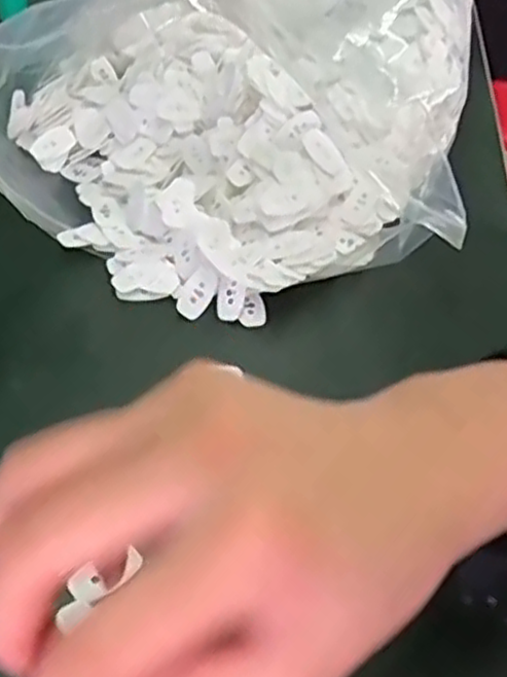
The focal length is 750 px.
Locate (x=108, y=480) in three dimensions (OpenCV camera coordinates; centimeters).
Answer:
(-3.1, 3.0, 16.1)

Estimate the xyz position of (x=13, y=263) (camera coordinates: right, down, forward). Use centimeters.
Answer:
(-13.3, -4.1, 41.2)

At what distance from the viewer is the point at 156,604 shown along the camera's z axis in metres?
0.159

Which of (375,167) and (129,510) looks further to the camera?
(375,167)

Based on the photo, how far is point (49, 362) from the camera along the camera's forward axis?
0.382 m

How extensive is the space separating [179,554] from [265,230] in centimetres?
30.2

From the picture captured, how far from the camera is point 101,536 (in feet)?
0.519

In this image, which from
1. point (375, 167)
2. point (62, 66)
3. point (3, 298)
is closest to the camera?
point (3, 298)

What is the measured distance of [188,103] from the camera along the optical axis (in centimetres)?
49.1

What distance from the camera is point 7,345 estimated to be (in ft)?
1.274

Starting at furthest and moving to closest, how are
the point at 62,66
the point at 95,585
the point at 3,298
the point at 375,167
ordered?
the point at 62,66 → the point at 375,167 → the point at 3,298 → the point at 95,585

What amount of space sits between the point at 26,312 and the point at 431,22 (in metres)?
0.356

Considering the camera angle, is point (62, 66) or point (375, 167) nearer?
point (375, 167)

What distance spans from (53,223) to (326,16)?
27.4 cm

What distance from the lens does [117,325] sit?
40.2cm

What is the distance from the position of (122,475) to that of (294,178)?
12.54 inches

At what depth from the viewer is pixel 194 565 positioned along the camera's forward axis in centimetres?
15.9

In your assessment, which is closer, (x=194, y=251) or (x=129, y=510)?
(x=129, y=510)

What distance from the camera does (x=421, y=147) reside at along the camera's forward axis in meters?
0.480

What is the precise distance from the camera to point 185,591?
15.9cm

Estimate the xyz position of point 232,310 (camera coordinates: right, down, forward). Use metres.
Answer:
(-0.011, -0.016, 0.414)

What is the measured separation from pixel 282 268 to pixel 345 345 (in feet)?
0.179
